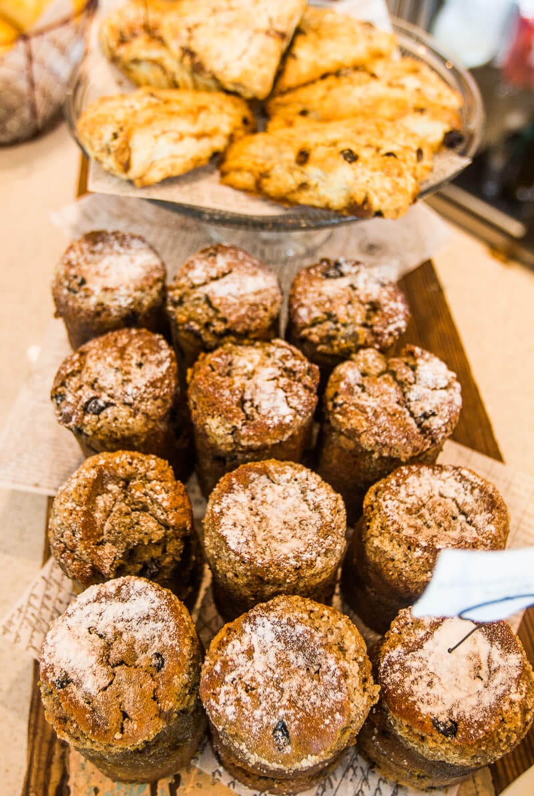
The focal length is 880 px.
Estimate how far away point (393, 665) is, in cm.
36.8
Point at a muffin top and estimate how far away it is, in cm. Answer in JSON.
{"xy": [288, 684], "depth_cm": 34.6}
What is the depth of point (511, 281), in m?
0.671
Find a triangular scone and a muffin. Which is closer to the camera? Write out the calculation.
Triangular scone: at (332, 165), depth: about 49.0 cm
Muffin: at (124, 680), depth: about 35.4 cm
Compare the depths: 35.4 < 49.0
Answer: muffin
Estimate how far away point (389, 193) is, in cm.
48.5
